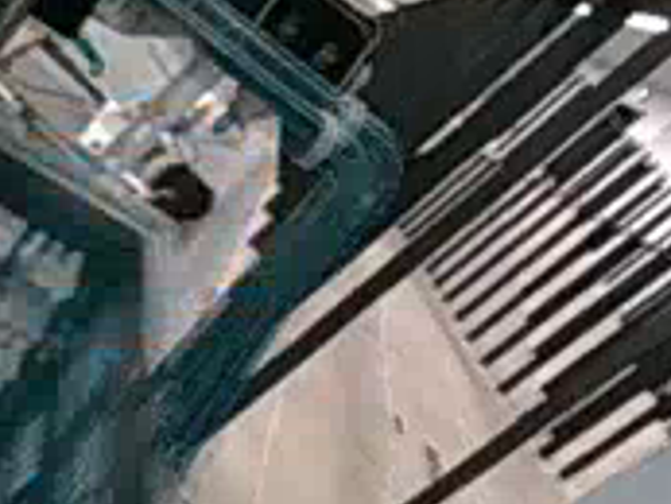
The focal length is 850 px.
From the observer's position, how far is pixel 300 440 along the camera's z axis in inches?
56.85

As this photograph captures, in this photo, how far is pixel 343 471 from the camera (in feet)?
4.938

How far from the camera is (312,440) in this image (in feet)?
4.867

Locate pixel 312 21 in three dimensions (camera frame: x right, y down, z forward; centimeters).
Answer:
(-0.9, -8.7, 32.7)

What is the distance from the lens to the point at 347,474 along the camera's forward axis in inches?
59.29

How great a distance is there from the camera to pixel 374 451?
1683 mm

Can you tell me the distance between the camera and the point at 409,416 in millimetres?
2048

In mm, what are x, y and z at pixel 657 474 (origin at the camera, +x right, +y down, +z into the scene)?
(75, 52, 195)

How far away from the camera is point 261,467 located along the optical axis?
1.265 meters

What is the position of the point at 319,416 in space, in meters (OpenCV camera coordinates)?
(-0.031, 0.316, 1.593)

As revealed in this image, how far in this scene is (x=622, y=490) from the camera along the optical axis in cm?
20.0

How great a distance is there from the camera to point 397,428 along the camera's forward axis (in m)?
1.907
